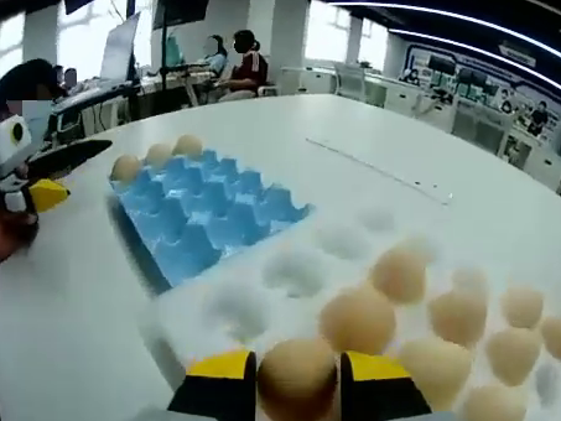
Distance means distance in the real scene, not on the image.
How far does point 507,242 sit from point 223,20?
17.287 feet

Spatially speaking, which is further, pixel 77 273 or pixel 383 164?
pixel 383 164

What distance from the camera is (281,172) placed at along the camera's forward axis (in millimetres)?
380

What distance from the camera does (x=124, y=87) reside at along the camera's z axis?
0.630 metres

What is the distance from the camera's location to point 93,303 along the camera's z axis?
0.170 metres

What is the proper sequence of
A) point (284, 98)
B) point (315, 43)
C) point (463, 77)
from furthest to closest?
point (315, 43), point (463, 77), point (284, 98)

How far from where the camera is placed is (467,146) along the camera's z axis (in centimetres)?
66.3

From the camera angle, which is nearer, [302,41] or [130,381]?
[130,381]

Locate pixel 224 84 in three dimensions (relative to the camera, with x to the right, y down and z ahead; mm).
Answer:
(-538, -1195, 2235)

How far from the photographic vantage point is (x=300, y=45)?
4.023 meters

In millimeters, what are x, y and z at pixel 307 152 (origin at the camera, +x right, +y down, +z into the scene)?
(47, -102, 453)

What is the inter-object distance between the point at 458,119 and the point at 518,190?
1375 millimetres

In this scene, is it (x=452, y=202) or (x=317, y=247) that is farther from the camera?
(x=452, y=202)

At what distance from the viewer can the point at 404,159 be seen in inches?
18.57

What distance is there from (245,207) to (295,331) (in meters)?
0.127

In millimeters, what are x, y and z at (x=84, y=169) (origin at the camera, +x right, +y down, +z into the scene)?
(-383, -90, 401)

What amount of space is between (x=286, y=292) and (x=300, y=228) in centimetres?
6.6

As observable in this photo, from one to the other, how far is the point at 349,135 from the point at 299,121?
14.0 cm

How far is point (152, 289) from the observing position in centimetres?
19.1

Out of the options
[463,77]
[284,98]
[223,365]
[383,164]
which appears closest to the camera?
[223,365]

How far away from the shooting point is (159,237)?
20.4cm

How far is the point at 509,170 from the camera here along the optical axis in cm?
55.3

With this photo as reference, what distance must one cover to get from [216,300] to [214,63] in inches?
104.41
